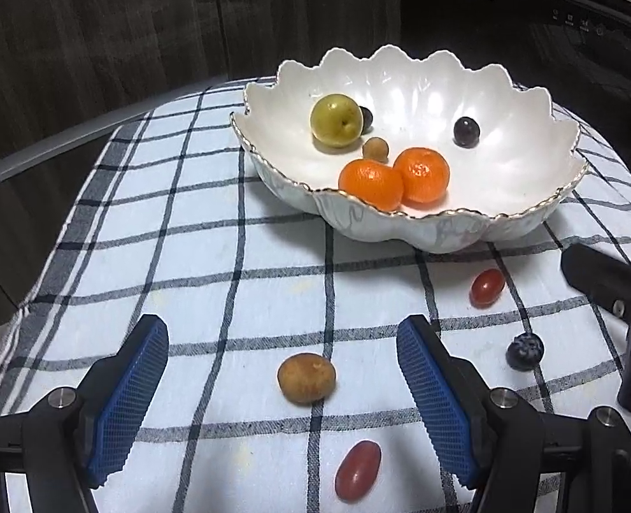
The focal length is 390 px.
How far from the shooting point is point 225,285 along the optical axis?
0.249 meters

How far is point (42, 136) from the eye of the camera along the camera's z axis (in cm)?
51.7

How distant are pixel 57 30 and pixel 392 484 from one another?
2.219ft

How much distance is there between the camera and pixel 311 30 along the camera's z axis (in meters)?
0.690

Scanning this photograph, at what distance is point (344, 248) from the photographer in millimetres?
272

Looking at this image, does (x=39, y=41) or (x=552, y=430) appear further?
(x=39, y=41)

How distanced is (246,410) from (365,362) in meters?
0.068

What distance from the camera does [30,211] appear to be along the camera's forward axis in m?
0.573

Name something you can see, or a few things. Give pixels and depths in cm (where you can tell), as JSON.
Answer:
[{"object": "red tomato", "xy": [358, 471], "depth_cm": 15.3}, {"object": "small tan fruit", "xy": [374, 149]}, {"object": "checked cloth", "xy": [191, 232], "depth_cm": 28.3}, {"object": "white scalloped bowl", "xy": [497, 168], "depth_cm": 32.1}, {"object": "green fruit", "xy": [336, 122], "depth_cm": 32.3}, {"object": "black oven", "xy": [542, 41], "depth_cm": 50.6}]

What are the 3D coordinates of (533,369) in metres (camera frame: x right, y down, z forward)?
(0.126, 0.067, 0.195)

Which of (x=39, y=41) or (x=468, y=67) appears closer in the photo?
(x=39, y=41)

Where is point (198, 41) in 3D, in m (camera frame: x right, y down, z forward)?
(-0.198, -0.372, 0.583)

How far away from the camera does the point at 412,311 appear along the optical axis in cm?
23.2

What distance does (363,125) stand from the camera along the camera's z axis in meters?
0.361

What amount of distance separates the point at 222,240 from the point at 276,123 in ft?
0.407

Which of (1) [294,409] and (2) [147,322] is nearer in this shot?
(2) [147,322]

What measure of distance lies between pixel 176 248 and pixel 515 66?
0.651 metres

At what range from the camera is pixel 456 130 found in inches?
13.53
